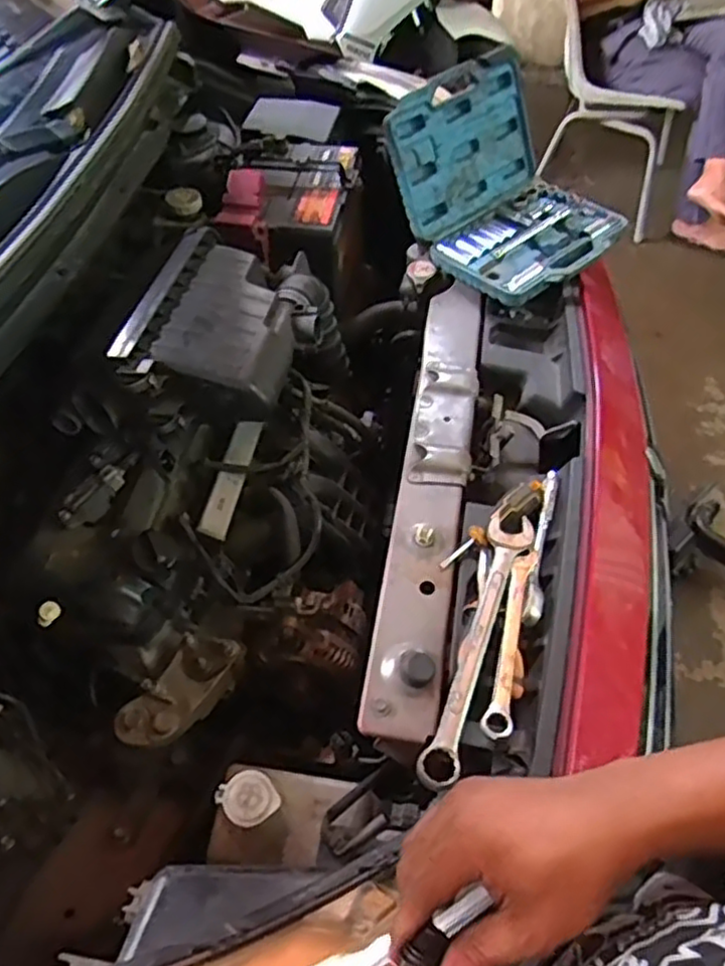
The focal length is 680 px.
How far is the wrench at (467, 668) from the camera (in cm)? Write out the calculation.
Edge pixels: (524, 518), (441, 790)
Actual size across the line of sight ~ 26.2 cm
Size in pixels = sqrt((524 - 441)**2 + (790 - 518)**2) = 284 px
Depth = focal length * actual size / size in pixels = 680 * 26.2 / 284 = 62.7 cm
